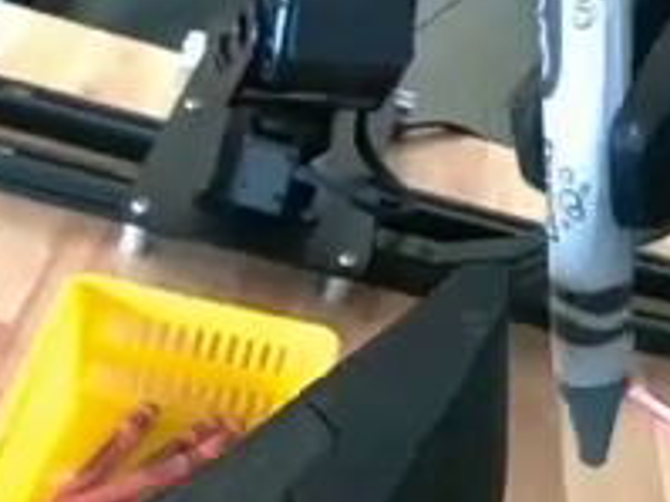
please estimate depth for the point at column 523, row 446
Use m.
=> 0.545 meters
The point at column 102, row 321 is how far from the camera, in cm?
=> 49.2 centimeters
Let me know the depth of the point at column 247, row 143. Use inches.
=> 22.9 inches
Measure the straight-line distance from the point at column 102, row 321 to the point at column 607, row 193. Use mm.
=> 405 millimeters
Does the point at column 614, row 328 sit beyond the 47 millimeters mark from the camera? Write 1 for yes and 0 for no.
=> 1
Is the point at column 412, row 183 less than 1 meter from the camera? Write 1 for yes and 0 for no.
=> 1
